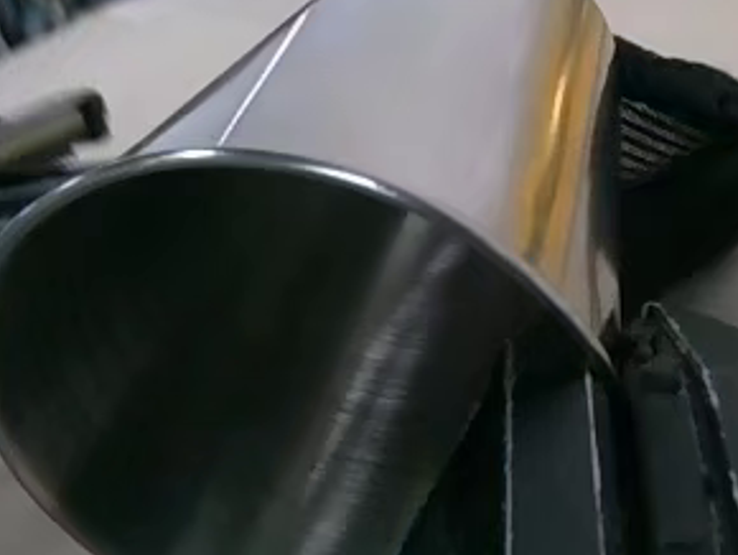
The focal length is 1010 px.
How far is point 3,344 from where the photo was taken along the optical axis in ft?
0.300

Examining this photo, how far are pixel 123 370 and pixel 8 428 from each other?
16 millimetres

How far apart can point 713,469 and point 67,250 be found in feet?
0.199

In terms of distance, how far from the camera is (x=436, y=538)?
66mm

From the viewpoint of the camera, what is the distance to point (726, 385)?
2.76 inches

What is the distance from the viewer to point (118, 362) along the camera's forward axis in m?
0.109

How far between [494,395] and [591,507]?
0.044 feet

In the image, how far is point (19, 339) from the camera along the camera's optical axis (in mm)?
94

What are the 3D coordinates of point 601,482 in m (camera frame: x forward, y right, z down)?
(0.066, 0.016, 0.014)

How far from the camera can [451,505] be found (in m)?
0.067

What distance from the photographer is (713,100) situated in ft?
0.641

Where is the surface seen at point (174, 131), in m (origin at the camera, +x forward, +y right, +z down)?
(0.083, -0.016, -0.012)

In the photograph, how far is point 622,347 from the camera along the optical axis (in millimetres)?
80

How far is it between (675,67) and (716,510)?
0.152 metres

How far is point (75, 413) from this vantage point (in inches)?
4.04

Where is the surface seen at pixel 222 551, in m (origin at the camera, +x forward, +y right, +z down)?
(0.114, -0.016, 0.030)
